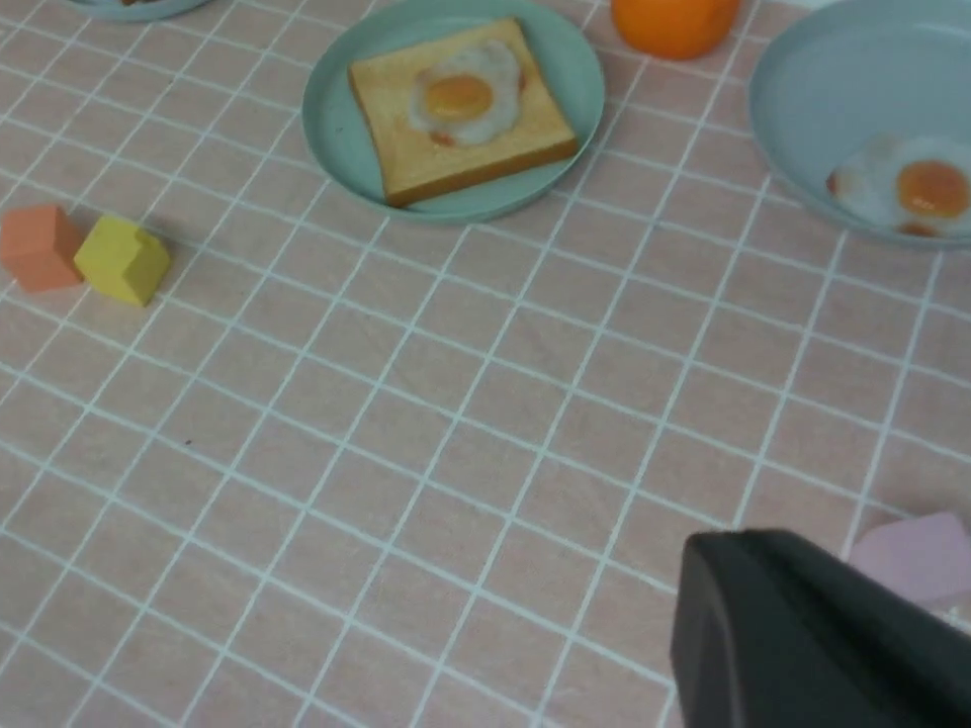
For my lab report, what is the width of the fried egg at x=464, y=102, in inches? The fried egg at x=464, y=102 has a width of 2.9in.
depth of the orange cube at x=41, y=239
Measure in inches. The depth of the orange cube at x=41, y=239 is 20.4in.
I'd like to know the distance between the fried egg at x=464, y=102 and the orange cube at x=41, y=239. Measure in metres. The actual distance between the fried egg at x=464, y=102 and the orange cube at x=41, y=239 is close to 0.257m.
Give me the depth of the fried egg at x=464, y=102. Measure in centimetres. From the viewpoint of this photo, the fried egg at x=464, y=102 is 54.6cm away.
